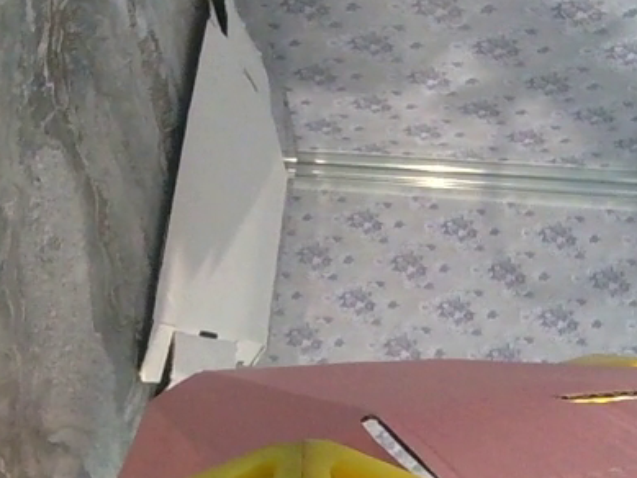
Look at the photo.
The scene depth at the point at (246, 292) is 54.9 centimeters.
The image puts the point at (66, 89) at a depth of 26.4 centimeters.
From where the picture was taken, the point at (465, 18) is about 63.7 centimeters away.
The range offset of the point at (583, 339) beyond the point at (30, 67) is 58.5 centimeters.
distance from the point at (583, 339) to the point at (569, 347) is roughly 2.2 centimeters
